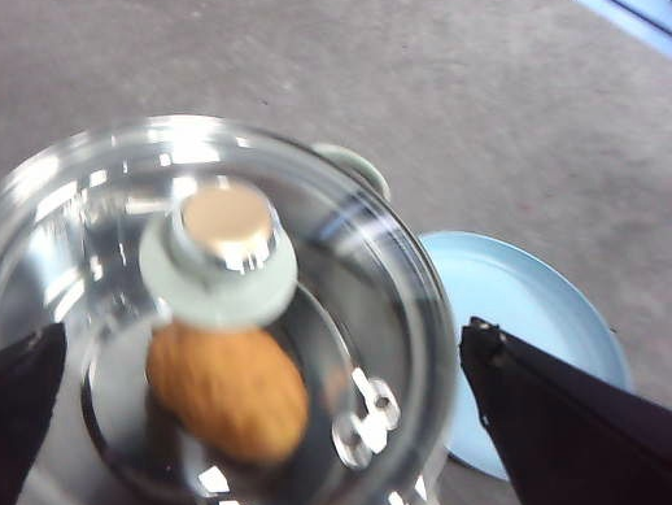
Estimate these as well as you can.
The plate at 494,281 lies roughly 417 millimeters from the fingertips.
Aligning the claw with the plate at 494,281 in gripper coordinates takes 194 millimeters to the right and 152 millimeters down.
